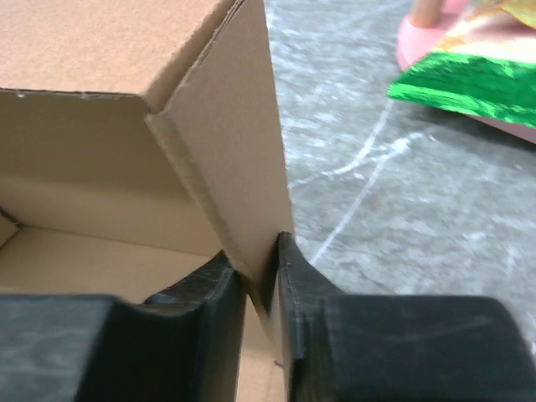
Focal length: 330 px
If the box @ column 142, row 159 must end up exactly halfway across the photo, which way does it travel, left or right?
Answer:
right
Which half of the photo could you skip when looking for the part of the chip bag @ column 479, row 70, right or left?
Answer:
left
